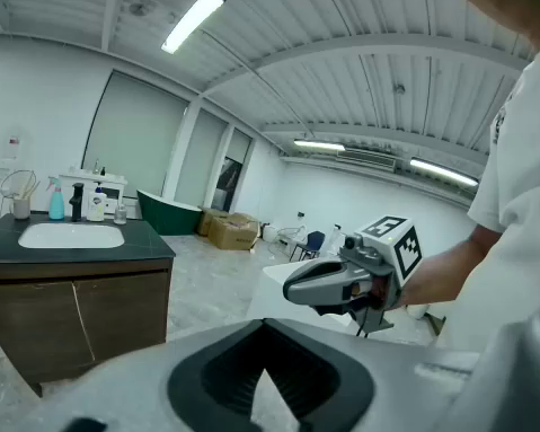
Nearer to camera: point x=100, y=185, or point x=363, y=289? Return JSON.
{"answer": "point x=363, y=289"}
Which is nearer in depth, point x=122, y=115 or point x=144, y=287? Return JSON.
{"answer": "point x=144, y=287"}
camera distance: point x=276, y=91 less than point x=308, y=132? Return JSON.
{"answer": true}
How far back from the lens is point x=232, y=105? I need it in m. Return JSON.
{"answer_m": 3.41}
